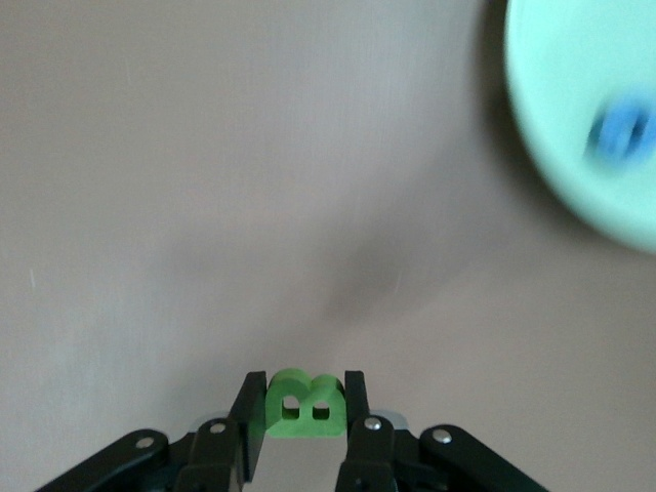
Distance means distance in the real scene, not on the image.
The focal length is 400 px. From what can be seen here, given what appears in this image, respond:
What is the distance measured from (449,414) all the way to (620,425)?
103 millimetres

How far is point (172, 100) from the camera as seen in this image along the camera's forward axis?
200 millimetres

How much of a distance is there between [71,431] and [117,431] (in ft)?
0.09

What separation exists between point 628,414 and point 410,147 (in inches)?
8.02

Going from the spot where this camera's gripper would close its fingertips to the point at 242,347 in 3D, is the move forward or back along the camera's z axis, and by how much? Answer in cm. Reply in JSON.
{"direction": "forward", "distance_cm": 5.6}

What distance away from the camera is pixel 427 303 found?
8.61 inches

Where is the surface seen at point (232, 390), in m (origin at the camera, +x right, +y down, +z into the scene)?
(-0.055, 0.081, 0.223)

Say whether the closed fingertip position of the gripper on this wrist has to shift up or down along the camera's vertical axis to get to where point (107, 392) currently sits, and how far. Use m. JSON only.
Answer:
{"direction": "down", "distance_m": 0.022}

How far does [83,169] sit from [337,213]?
0.13 metres

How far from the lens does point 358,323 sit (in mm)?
220

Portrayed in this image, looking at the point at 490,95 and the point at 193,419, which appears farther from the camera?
the point at 193,419

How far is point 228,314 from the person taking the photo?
0.22 m

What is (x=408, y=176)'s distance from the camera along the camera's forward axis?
20.8 cm

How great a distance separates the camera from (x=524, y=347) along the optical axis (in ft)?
0.73

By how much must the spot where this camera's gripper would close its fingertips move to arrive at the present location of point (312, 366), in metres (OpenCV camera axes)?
(0.001, 0.007, 0.059)

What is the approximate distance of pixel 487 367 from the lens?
0.23 meters

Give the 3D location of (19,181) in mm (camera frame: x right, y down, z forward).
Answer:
(-161, -34, 204)

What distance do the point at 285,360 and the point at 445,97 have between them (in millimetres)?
164

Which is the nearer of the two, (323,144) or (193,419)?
(323,144)

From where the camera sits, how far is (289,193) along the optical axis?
0.683ft

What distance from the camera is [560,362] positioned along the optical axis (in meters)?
0.23

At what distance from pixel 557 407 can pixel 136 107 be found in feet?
0.94

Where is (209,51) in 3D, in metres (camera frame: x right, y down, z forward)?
(-0.060, -0.098, 0.197)

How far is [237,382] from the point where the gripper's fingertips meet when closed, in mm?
74
